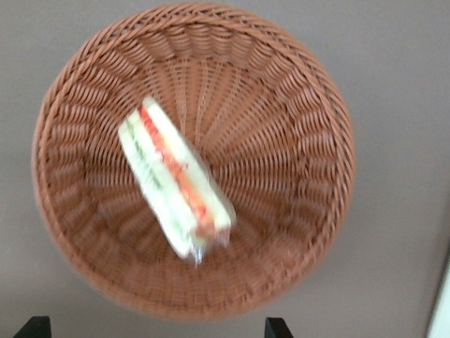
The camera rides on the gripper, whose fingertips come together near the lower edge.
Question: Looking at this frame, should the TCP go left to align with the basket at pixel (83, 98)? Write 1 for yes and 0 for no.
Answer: 1

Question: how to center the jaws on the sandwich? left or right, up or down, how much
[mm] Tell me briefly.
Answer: 3 millimetres to the right and 43 millimetres up.

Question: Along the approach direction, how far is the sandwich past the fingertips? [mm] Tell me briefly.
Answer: About 131 millimetres along the axis.

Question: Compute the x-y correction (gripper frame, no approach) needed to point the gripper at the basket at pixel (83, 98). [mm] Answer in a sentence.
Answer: You'd move 82 millimetres to the left and 121 millimetres up.

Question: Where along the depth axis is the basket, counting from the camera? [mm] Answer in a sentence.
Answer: I'd estimate 331 millimetres.

